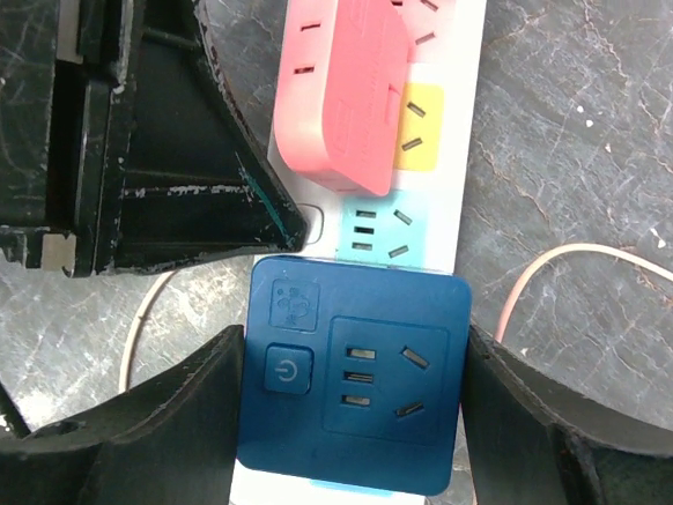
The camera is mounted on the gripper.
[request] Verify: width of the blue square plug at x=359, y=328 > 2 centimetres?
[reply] Yes
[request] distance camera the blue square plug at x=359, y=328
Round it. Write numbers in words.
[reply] Thirteen centimetres
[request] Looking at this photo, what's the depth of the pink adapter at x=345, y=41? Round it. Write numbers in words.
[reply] Fourteen centimetres
